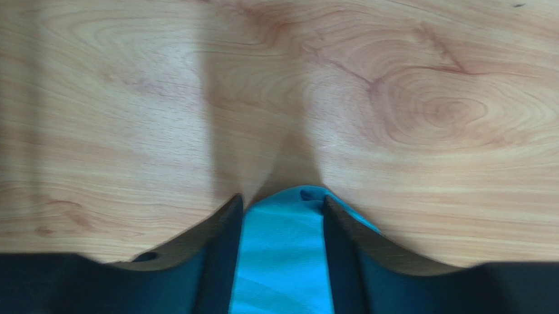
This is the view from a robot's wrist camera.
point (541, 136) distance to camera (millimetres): 151
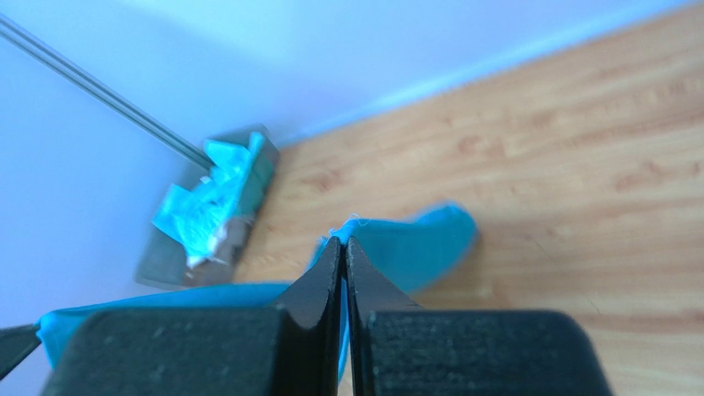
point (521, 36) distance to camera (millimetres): 591
